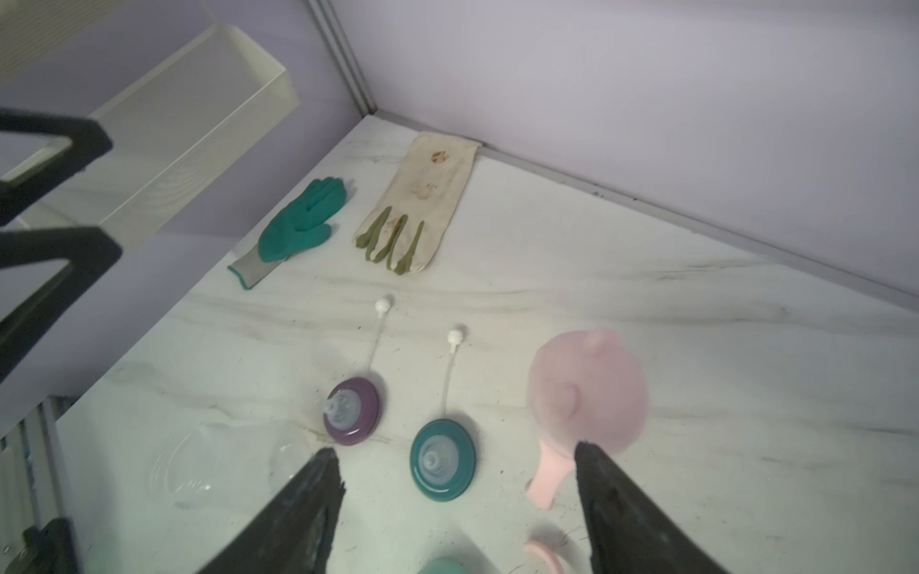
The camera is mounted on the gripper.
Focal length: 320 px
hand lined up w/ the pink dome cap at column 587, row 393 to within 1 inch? No.
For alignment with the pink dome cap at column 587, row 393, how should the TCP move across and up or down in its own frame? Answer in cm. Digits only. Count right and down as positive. [6.6, 3.2]
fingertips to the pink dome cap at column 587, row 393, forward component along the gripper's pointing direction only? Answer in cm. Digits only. 5.9
